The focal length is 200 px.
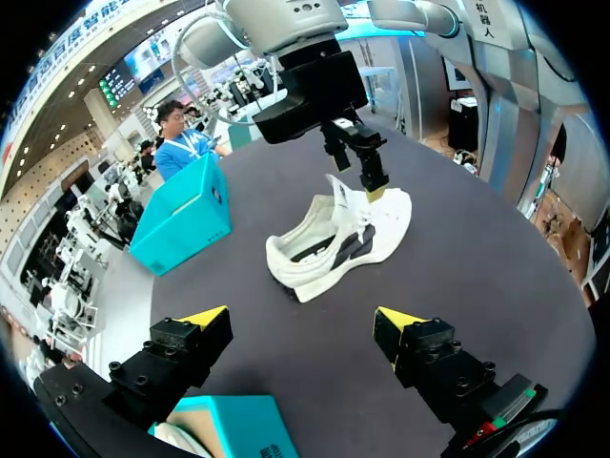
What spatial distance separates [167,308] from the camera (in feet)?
1.386

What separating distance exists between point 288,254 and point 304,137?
0.626 m

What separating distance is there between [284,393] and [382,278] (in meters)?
0.249

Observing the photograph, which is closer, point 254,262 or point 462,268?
point 462,268

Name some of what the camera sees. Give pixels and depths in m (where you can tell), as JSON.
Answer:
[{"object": "dark table", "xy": [477, 248]}, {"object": "teal box", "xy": [186, 215], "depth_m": 0.437}, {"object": "white shoe", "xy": [338, 239], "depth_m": 0.282}]

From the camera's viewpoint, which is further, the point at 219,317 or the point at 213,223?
the point at 213,223

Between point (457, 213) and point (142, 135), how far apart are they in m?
6.765

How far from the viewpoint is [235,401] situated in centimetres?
17.0

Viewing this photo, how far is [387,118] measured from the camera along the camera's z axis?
2402mm

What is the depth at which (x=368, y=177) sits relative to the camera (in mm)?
201

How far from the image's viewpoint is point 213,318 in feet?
0.285

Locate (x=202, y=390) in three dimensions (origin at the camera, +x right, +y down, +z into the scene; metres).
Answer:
(-0.193, 0.300, 0.262)

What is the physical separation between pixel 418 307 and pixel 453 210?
9.15 inches

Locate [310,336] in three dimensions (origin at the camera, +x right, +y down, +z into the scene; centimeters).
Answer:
(1.1, 16.3, 29.2)

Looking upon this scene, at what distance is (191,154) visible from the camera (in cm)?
119.3

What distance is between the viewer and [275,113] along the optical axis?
0.535 ft

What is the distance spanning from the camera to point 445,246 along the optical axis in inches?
12.01

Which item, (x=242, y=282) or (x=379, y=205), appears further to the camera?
(x=242, y=282)
